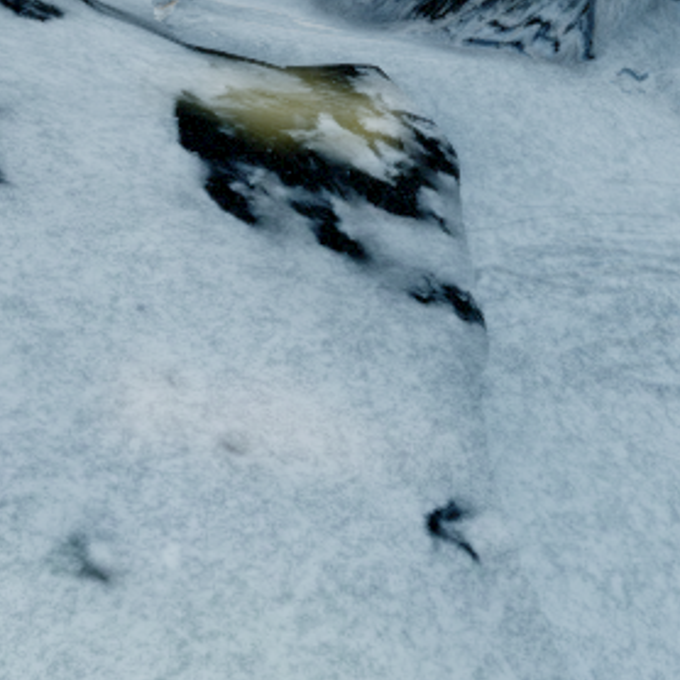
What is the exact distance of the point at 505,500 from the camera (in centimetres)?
280

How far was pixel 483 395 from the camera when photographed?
3252mm

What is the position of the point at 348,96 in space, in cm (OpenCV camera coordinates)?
(5, -157, 487)

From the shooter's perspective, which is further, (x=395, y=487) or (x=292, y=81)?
(x=292, y=81)

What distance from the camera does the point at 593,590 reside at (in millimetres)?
2584

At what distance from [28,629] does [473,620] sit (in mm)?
1217

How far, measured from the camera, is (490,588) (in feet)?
8.07

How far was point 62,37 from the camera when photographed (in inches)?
152

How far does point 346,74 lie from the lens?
5.34 metres

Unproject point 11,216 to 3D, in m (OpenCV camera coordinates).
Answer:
(-1.16, -0.44, 2.64)

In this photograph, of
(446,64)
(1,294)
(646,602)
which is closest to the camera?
(1,294)

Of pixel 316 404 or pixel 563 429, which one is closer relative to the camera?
pixel 316 404

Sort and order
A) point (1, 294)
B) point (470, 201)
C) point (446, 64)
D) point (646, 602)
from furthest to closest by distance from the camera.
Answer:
point (446, 64)
point (470, 201)
point (646, 602)
point (1, 294)

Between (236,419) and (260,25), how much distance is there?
4.72 m

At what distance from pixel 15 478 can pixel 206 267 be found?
50.4 inches

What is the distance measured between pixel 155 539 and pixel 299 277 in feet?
4.87

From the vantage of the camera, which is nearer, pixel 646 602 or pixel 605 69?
pixel 646 602

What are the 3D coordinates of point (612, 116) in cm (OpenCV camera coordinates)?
(200, -169, 582)

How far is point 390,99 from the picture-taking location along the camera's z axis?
16.8 feet

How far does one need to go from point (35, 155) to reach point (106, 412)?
130 centimetres

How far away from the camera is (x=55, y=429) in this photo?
6.95ft

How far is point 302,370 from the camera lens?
112 inches

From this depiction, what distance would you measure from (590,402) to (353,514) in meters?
1.38
